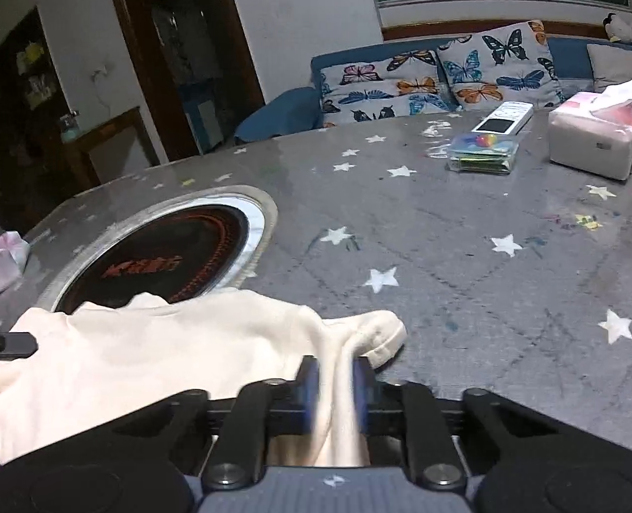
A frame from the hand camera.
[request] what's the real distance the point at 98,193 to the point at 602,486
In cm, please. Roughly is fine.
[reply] About 86 centimetres, straight-line.
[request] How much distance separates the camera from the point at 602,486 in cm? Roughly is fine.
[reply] I'd estimate 4 centimetres.
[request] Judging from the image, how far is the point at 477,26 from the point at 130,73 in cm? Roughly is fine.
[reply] Around 234 centimetres.
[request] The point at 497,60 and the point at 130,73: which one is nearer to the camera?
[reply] The point at 497,60 is closest.
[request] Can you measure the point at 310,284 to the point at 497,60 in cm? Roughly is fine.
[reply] Close to 184 centimetres.
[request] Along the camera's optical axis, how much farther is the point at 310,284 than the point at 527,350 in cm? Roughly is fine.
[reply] Roughly 9 centimetres farther from the camera.
